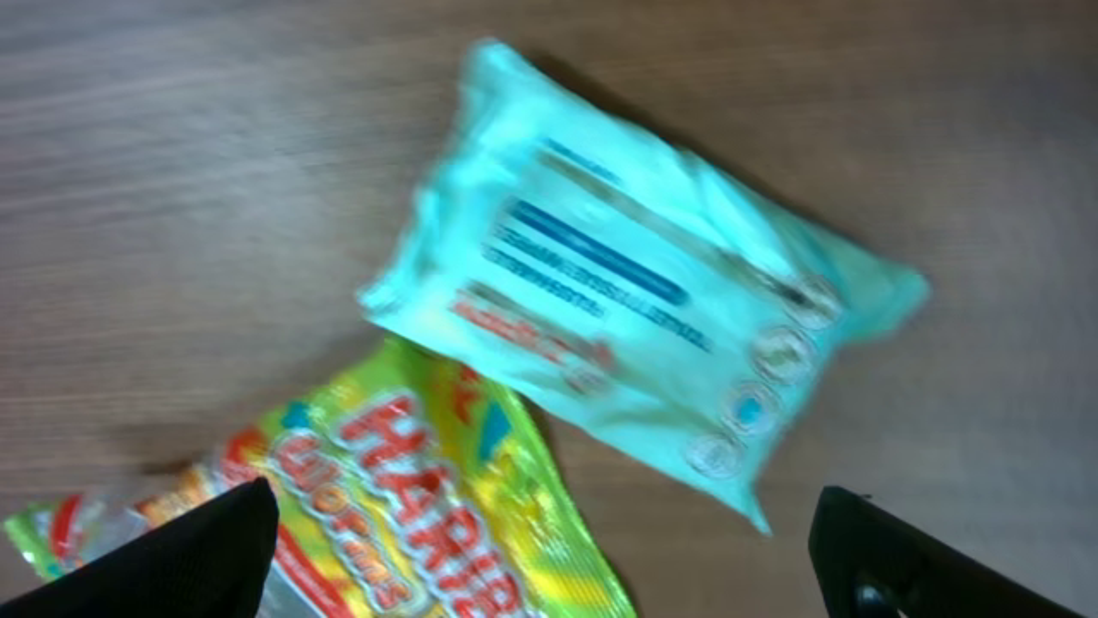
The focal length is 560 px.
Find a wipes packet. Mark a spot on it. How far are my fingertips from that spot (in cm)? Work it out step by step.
Where the fingertips would meet: pixel (542, 511), depth: about 9.5 cm
Wipes packet: pixel (601, 273), depth: about 14.3 cm
Forward = object depth - fingertip depth = 14.3 - 9.5 = 4.8 cm
Right of the fingertips: about 1.5 cm
Down from the fingertips: about -4.3 cm
Total distance = sqrt(forward^2 + right^2 + down^2) = sqrt(4.8^2 + 1.5^2 + (-4.3)^2) = 6.6 cm
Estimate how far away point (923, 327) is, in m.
0.16
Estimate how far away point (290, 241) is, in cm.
17.8
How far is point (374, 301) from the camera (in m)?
0.16
